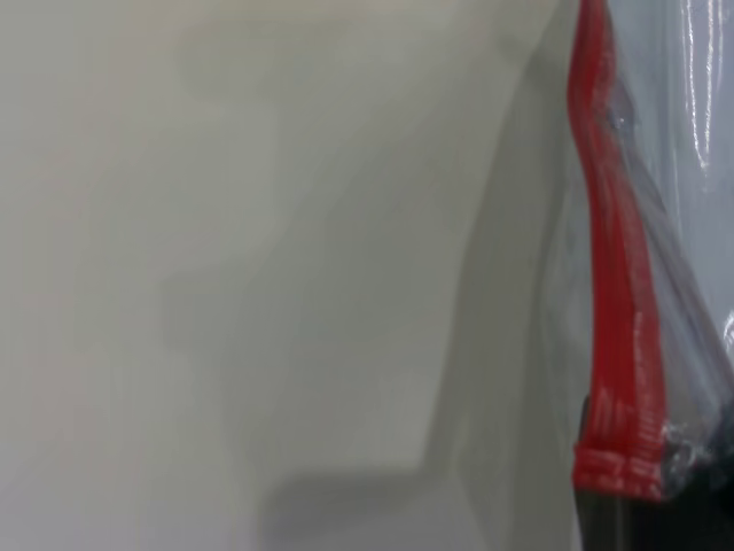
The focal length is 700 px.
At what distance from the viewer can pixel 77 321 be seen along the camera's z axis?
24.4 centimetres

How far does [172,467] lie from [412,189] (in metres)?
0.126

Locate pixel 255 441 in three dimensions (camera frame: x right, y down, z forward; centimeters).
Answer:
(-3.9, 5.2, 23.1)

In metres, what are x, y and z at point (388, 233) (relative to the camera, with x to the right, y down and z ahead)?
(0.005, -0.018, 0.251)

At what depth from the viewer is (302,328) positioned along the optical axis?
242mm

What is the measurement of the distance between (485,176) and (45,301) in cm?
16.2

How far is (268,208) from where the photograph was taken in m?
0.254

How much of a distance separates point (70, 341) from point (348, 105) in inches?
5.13

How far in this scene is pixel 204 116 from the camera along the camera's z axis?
0.869 feet

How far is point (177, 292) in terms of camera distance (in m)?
0.247

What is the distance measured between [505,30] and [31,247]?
0.634 feet

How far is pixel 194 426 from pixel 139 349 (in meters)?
0.033

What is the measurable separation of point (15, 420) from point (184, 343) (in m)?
0.059

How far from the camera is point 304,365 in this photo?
238 millimetres

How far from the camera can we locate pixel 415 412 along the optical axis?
23.3 cm

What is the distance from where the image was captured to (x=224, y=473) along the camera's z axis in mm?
229

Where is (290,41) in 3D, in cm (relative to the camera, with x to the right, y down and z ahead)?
(-3.3, -9.4, 27.4)

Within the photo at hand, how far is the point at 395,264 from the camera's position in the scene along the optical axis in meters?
0.247
